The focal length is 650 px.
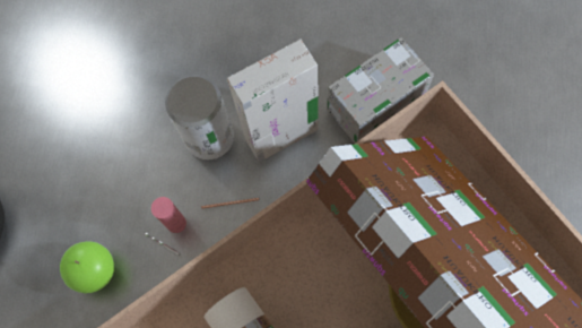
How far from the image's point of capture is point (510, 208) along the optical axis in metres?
0.820

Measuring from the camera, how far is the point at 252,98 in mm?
685

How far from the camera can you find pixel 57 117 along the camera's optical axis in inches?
35.13

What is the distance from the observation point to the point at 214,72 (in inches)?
35.57

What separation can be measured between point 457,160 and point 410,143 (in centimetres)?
11.7

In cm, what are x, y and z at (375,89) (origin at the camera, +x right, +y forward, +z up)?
(10.5, 80.7, 9.1)

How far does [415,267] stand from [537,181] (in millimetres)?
317

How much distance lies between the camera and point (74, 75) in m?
0.912

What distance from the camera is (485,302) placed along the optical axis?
1.924 feet

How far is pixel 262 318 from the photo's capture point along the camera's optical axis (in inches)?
29.30

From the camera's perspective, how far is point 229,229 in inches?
32.70

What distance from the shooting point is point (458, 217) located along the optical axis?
2.235 feet

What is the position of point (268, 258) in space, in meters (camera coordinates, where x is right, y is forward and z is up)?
(-0.028, 0.813, -0.119)

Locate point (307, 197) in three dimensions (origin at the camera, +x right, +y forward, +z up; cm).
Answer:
(2.2, 82.4, -4.2)

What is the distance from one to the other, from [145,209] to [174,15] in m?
0.287
